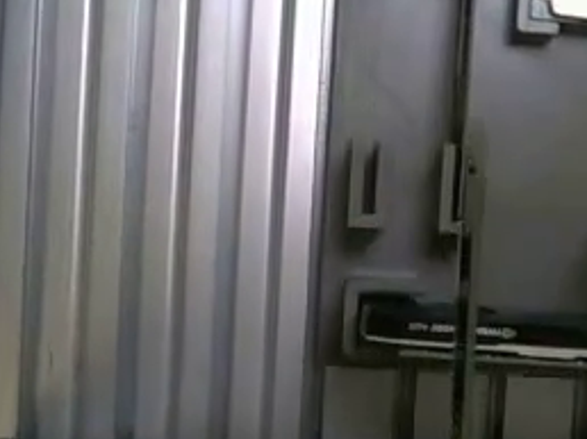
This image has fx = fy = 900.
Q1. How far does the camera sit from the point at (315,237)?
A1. 38.3 cm

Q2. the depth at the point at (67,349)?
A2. 38.1 cm

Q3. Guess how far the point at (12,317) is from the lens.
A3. 38.2 cm

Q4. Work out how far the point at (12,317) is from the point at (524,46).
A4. 24.2 cm

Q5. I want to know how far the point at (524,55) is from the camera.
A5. 37.5 cm

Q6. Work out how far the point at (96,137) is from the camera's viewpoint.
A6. 38.5 cm

